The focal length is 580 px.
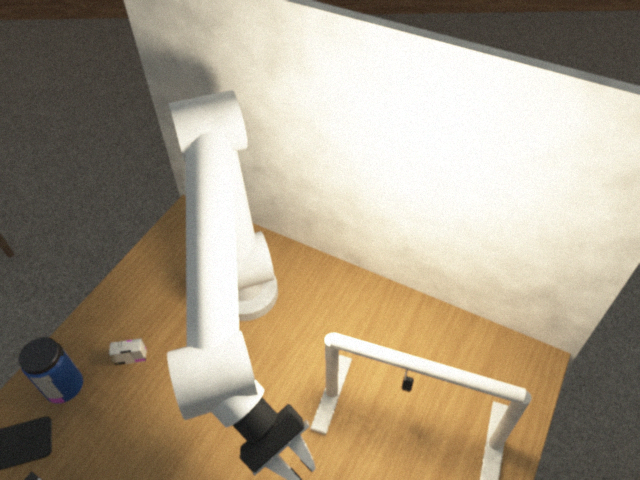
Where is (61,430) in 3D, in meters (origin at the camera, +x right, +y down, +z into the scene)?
(-0.480, 0.354, 1.085)

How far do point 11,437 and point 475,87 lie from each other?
3.304ft

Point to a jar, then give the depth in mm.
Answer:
(50, 370), 1034 mm

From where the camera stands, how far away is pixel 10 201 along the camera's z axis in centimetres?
247.8

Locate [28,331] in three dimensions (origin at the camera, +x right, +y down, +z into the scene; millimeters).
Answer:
(-1034, 325, 2073)

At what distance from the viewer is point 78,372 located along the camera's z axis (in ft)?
3.681

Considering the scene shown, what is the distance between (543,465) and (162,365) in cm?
122.3

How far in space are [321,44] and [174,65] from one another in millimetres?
354

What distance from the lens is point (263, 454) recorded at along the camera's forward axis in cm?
87.8

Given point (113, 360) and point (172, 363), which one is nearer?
point (172, 363)

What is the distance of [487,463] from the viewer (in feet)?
3.359

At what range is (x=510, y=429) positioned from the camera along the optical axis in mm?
964

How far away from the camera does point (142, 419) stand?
1.096m

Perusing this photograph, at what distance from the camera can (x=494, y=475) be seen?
3.317ft

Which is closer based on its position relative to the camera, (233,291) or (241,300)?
(233,291)

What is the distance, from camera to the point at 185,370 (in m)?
0.835

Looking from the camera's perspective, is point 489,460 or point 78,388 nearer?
point 489,460

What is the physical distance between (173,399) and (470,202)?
666mm
